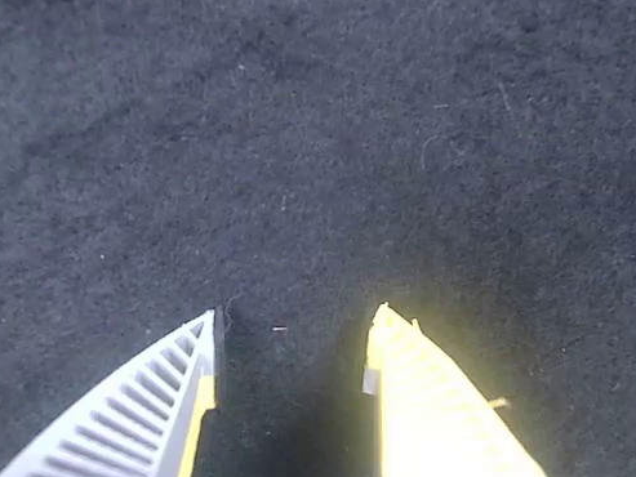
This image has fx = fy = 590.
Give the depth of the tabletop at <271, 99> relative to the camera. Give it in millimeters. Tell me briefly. Depth: 118 mm.
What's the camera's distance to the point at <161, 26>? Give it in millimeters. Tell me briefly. 111 mm or so.
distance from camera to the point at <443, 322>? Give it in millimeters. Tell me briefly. About 132 mm.
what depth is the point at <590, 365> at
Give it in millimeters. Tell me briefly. 142 mm.
